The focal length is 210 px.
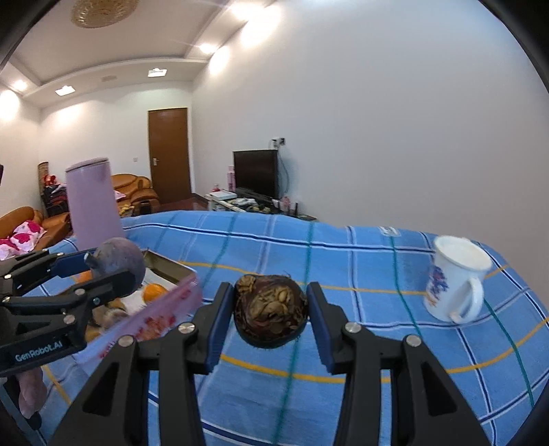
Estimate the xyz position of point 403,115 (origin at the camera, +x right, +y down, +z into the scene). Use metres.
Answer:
(0.777, -0.691, 0.879)

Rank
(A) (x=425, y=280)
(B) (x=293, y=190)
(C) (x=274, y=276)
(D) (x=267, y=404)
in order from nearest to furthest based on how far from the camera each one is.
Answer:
(C) (x=274, y=276)
(D) (x=267, y=404)
(A) (x=425, y=280)
(B) (x=293, y=190)

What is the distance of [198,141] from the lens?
3624mm

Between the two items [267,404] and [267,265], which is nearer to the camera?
[267,404]

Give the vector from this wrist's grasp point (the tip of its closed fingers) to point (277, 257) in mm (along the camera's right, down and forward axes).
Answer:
(14, 1, 232)

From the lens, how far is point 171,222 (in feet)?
1.47

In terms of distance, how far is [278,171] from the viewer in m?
1.81

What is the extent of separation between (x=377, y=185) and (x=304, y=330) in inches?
48.03

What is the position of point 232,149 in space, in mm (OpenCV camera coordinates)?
(-467, -1120, 2580)

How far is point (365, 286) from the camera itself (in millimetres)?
297

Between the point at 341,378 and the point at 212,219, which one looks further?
the point at 212,219

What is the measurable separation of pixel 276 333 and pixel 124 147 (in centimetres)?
462.1

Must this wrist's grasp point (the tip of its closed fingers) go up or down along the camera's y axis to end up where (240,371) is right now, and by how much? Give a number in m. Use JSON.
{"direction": "down", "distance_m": 0.096}

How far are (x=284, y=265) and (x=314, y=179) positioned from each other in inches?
54.59

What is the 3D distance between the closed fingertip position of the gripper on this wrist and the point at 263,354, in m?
0.11

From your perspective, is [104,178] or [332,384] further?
[104,178]

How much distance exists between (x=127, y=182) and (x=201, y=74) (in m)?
2.50

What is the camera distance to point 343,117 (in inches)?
48.10

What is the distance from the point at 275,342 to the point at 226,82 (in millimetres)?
3218

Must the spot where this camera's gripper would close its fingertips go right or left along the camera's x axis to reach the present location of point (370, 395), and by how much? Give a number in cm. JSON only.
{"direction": "right", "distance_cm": 2.9}

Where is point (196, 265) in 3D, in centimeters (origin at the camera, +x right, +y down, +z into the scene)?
(-12.9, 5.4, 35.8)

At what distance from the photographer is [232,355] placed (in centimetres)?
19.1

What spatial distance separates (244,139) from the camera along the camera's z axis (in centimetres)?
229.2

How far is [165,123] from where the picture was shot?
3564mm

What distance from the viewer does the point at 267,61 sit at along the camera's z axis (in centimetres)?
161.7

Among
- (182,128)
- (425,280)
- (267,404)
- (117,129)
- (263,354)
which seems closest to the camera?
(267,404)

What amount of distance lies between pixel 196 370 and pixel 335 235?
13.08 inches
